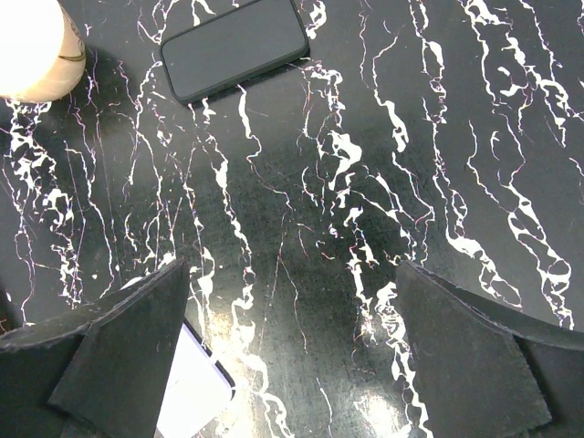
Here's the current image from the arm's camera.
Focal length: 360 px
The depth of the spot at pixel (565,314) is 30.1cm.
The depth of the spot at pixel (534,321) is 8.4cm.
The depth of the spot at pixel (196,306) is 34.8cm.
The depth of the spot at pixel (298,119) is 35.6cm.
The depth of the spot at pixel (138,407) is 10.1cm.
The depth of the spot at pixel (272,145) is 35.7cm.
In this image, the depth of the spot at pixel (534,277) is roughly 30.7cm.
